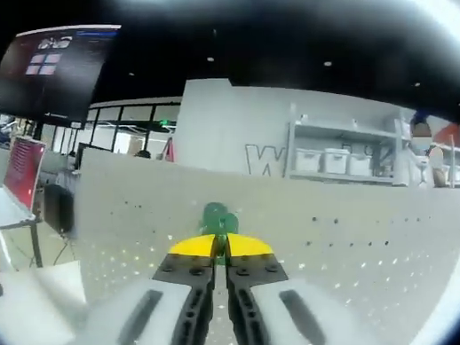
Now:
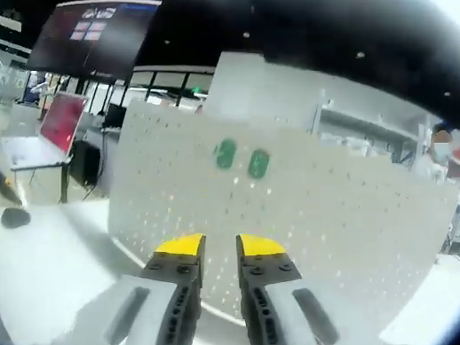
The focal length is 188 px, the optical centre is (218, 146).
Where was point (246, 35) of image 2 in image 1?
[210, 59]
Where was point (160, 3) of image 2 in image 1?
[119, 27]
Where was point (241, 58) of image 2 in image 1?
[207, 84]
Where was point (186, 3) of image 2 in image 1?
[149, 32]
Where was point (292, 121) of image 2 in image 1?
[266, 142]
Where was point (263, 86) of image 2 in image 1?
[232, 110]
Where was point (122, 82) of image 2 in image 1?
[77, 124]
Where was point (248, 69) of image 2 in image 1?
[215, 95]
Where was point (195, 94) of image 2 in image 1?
[164, 126]
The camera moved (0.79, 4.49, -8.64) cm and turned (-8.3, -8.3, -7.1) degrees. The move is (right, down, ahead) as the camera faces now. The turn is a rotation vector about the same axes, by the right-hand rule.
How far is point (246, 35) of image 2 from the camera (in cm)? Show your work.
Same point in image 1: (210, 59)
Lens distortion: too large to triangulate
Depth by eye ≈ 252.0 cm
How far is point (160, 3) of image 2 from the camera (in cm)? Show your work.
Same point in image 1: (119, 27)
Lens distortion: too large to triangulate
Depth by eye ≈ 51.3 cm
